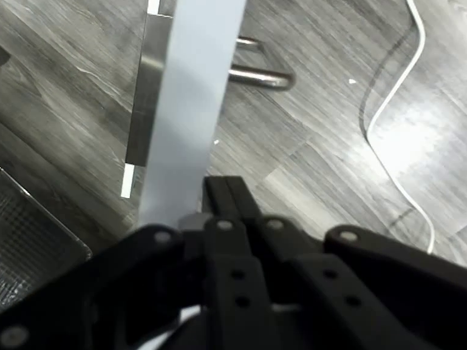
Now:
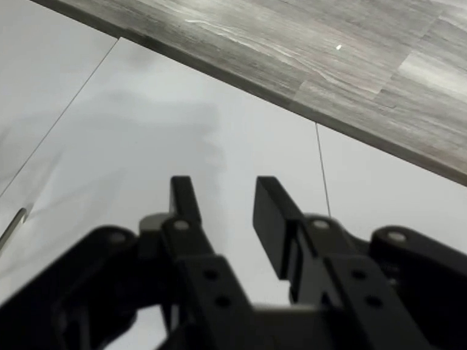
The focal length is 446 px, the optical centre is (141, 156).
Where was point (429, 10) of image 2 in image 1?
[300, 132]
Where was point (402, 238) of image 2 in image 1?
on the gripper
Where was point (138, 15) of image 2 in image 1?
[29, 45]
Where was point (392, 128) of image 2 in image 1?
hidden
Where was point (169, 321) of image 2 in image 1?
on the gripper
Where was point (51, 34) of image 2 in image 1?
out of view
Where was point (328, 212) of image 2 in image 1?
hidden
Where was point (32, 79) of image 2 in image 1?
out of view
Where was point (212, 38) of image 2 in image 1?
[99, 94]
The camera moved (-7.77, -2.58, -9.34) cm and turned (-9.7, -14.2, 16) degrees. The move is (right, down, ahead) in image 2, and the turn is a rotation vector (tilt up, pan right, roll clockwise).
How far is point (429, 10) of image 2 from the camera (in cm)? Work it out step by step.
Match in image 1: (300, 132)
Lens distortion: small
Without the rotation = (300, 132) rotated by (9.7, 14.2, -16) degrees = (420, -21)
Disparity in y = -21 − 10 = -31 px
Pixels from centre = -21 − 156 = -177 px
Depth = (focal length × move down − pixels from centre × move ahead) ÷ disparity = (446 × (-2.58) − (-177) × (-9.34)) ÷ (-31) = (-1150.68 − 1653.18) ÷ (-31) = -2803.86 ÷ (-31) = 90.4 cm
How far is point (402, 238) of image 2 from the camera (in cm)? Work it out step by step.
Match in image 1: it moves with the camera, so can't triangulate
Depth ≈ 11.8 cm
